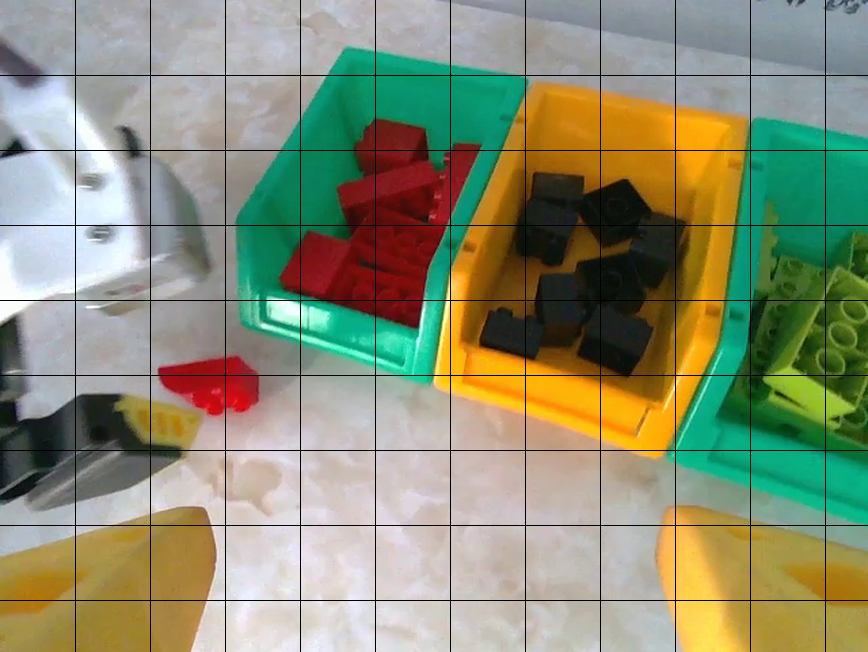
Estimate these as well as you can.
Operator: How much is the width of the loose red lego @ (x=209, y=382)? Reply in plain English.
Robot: That'd be about 32 millimeters.
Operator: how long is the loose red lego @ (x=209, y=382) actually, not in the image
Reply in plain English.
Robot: Roughly 48 millimeters at its longest.
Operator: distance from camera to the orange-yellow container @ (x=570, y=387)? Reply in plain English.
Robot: The camera is 262 millimeters from the orange-yellow container @ (x=570, y=387).
